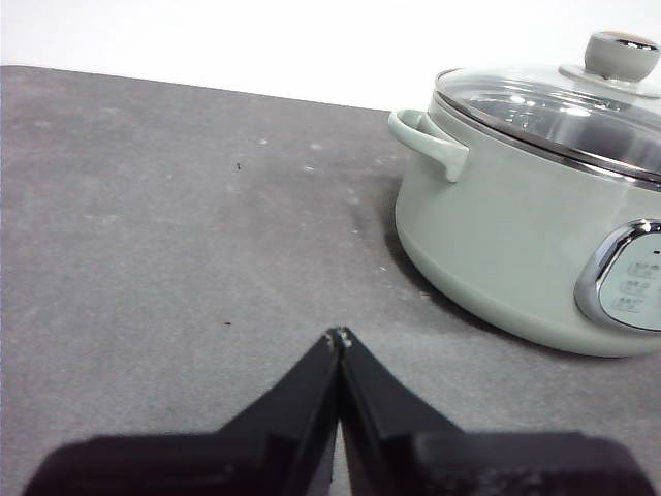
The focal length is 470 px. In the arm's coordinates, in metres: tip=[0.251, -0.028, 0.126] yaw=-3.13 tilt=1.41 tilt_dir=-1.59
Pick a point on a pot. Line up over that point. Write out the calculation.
Pot: at (516, 238)
Where the gripper would land: below the image
Gap right in the image ≈ 0.116 m
Gap up in the image ≈ 0.150 m
Image right, in the arm's axes = (cos(yaw), sin(yaw)) = (cos(-3.13), sin(-3.13)) = (-1.000, -0.012)
Image up, in the arm's axes = (-sin(yaw), cos(yaw)) = (0.012, -1.000)
Move = gap right · image right + gap up · image up = 0.116 · (-1.000, -0.012) + 0.150 · (0.012, -1.000) = (-0.114, -0.151) m
Goal = tip + move = (0.251, -0.028) + (-0.114, -0.151) = (0.137, -0.179) m
Length of the move = √((-0.114)² + (-0.151)²) = 0.189 m
Lined up to begin with (within 0.02 m)? 0.189 ≥ 0.02, so no
